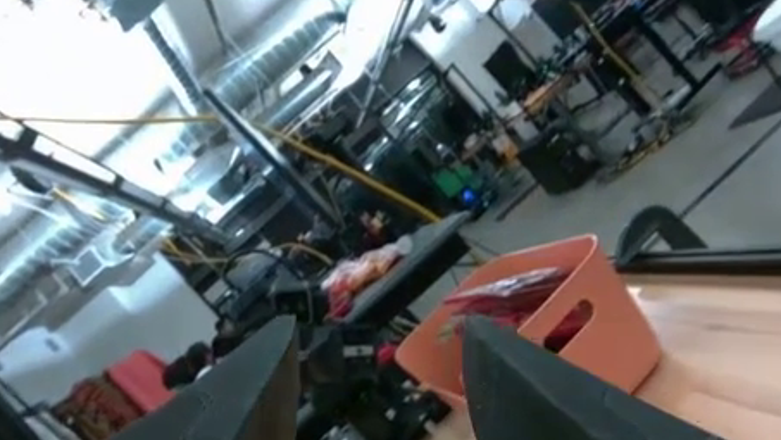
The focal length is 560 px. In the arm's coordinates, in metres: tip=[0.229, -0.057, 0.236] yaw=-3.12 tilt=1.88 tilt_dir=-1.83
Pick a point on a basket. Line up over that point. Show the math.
Basket: pixel (611, 349)
Going straight down, the gripper lands: below the picture
Offset right in the picture ≈ 0.140 m
Offset up in the picture ≈ 0.367 m
Picture right, in the arm's axes = (cos(yaw), sin(yaw)) = (cos(-3.12), sin(-3.12)) = (-1.000, -0.022)
Picture up, in the arm's axes = (-sin(yaw), cos(yaw)) = (0.022, -1.000)
Move = offset right × picture right + offset up × picture up = 0.140 × (-1.000, -0.022) + 0.367 × (0.022, -1.000) = (-0.132, -0.370) m
Target = tip + move = (0.229, -0.057) + (-0.132, -0.370) = (0.097, -0.427) m
Distance to move = √((-0.132)² + (-0.370)²) = 0.393 m
Already lined up (within 0.02 m)? 0.393 ≥ 0.02, so no
